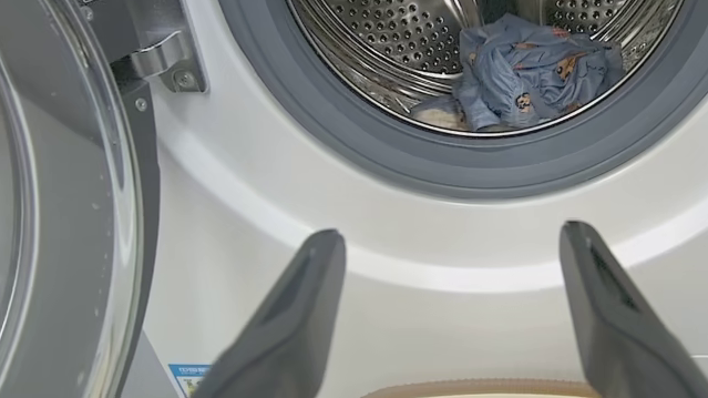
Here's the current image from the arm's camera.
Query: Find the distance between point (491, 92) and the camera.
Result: Approx. 50.0 cm.
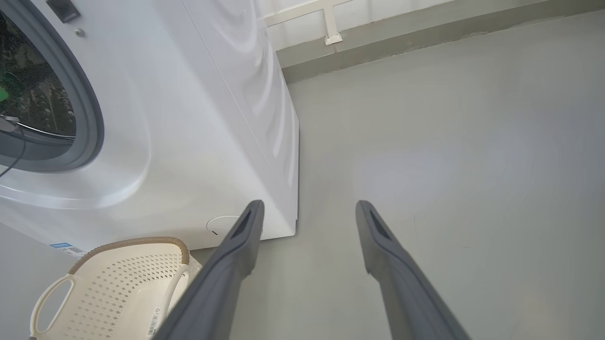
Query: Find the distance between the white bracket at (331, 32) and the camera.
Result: Approx. 89.5 cm.
